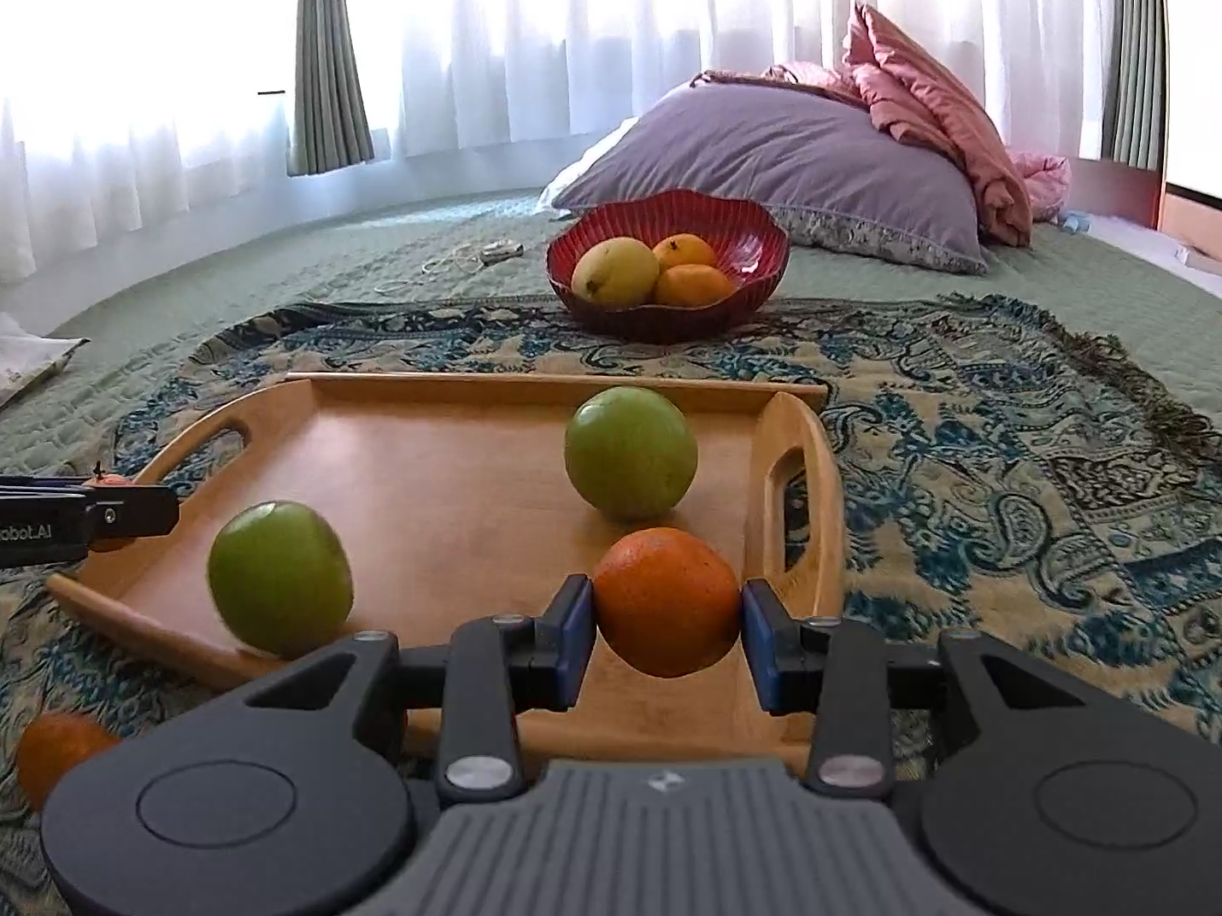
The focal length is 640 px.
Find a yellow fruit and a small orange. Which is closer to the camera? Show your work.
Yellow fruit: at (616, 275), depth ≈ 50.0 cm
Small orange: at (668, 602), depth ≈ 12.0 cm
Comparison: 12.0 < 50.0
Answer: small orange
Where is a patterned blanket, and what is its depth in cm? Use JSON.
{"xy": [1034, 495], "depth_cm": 28.7}
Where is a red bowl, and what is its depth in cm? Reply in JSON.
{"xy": [744, 236], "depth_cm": 57.2}
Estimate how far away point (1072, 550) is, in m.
0.247
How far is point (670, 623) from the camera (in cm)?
11.9
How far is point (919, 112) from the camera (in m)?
0.852
